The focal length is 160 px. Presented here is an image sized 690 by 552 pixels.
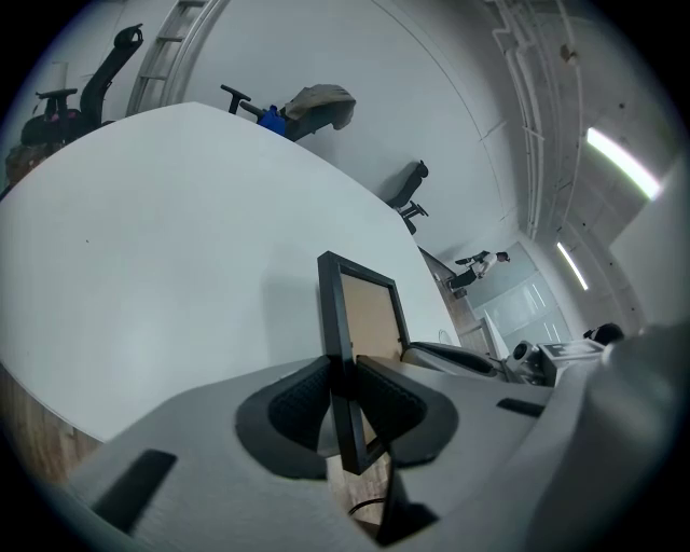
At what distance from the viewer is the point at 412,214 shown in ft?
7.428

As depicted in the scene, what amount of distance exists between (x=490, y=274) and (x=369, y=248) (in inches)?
215.39

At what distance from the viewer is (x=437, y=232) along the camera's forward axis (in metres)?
3.010

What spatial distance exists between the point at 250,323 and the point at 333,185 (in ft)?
1.162

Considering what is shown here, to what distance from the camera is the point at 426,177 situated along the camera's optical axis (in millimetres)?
2000

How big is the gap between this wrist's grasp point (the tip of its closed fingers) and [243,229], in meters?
0.158

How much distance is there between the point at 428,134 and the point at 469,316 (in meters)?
4.072

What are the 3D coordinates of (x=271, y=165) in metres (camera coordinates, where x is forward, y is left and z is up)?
(0.247, 0.131, 0.200)

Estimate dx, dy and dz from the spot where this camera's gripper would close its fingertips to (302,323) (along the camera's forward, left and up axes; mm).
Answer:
(30, 45, 10)

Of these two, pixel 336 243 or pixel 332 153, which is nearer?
pixel 336 243

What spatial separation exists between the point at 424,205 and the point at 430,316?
2.735 metres

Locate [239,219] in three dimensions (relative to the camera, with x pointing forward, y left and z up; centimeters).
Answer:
(15.4, 11.2, 6.1)

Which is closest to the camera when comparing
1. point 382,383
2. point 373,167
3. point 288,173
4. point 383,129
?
point 382,383

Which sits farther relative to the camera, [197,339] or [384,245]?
[384,245]

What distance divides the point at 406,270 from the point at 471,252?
4878 millimetres

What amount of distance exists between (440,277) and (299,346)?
3.976 meters

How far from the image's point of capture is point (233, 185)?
16.9 centimetres

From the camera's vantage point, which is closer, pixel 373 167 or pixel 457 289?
pixel 373 167

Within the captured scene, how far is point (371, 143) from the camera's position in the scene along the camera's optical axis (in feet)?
5.178

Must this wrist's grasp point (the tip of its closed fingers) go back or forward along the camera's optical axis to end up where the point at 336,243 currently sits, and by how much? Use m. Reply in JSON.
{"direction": "forward", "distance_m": 0.130}

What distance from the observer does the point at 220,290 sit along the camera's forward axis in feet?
0.359

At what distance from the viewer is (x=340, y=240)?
9.78 inches

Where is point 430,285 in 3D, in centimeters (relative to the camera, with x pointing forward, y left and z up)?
(39.8, -22.8, -2.4)

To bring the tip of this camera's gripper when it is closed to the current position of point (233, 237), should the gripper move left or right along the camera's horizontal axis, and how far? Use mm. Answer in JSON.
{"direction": "left", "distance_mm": 116}

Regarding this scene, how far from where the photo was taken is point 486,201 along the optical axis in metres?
2.395

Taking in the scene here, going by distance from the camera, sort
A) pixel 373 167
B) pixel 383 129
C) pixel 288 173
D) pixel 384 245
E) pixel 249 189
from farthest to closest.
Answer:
pixel 373 167 > pixel 383 129 > pixel 384 245 > pixel 288 173 > pixel 249 189

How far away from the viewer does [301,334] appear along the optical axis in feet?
0.440
